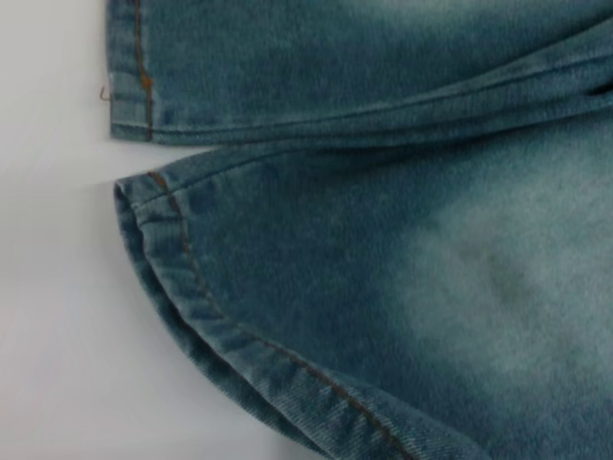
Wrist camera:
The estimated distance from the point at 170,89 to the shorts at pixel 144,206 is 2.0 inches.
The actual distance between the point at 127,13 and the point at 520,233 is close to 7.3 inches.
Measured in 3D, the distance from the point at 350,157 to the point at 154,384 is 4.6 inches.
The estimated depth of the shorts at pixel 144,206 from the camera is 9.0 inches.
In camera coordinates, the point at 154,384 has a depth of 8.8 inches.
